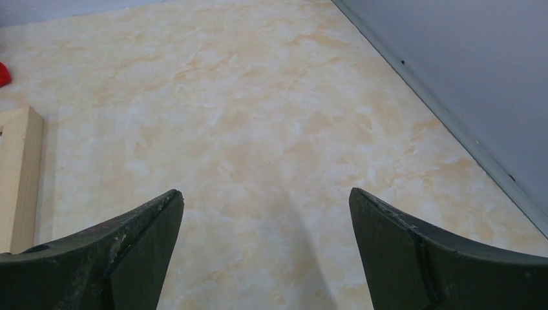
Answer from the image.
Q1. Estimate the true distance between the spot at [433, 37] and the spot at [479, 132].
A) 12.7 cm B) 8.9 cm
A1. A) 12.7 cm

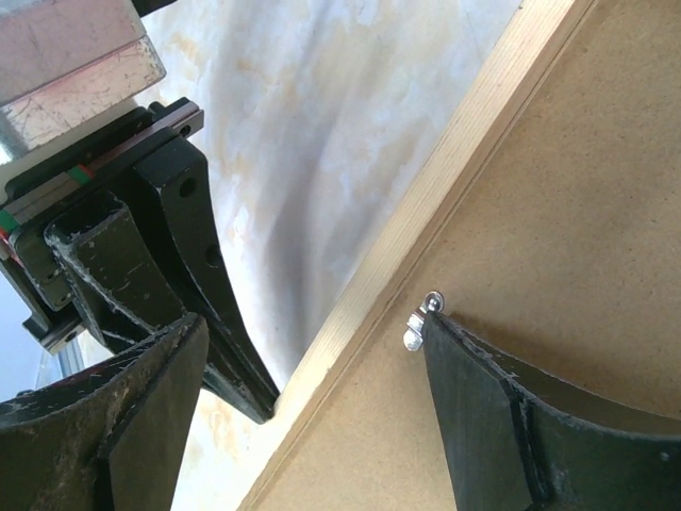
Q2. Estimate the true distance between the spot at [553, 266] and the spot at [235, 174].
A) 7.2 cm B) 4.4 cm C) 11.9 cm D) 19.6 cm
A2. D) 19.6 cm

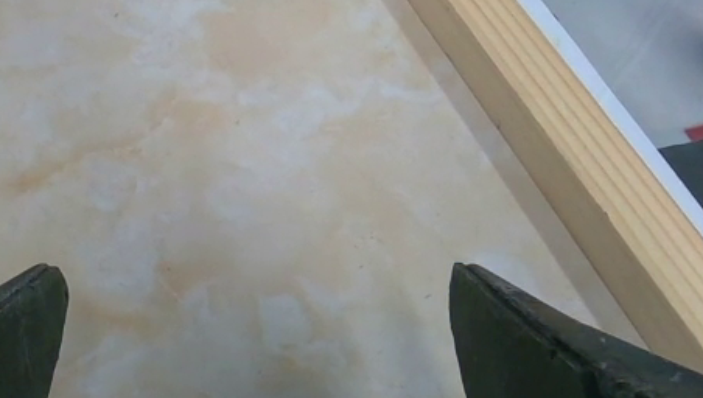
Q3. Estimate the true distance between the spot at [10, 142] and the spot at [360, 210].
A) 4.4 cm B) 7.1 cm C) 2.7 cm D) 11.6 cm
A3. D) 11.6 cm

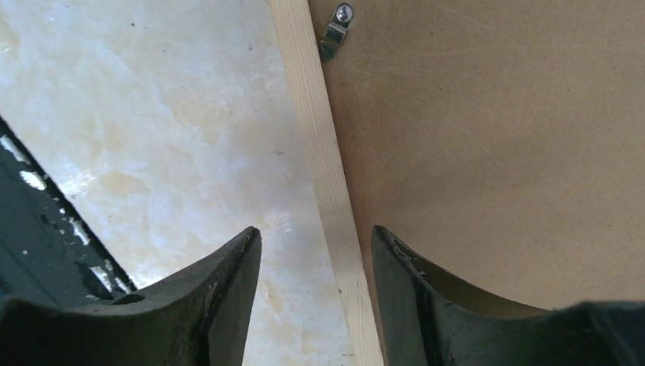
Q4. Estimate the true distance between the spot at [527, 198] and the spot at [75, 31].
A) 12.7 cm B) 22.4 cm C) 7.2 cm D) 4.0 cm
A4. B) 22.4 cm

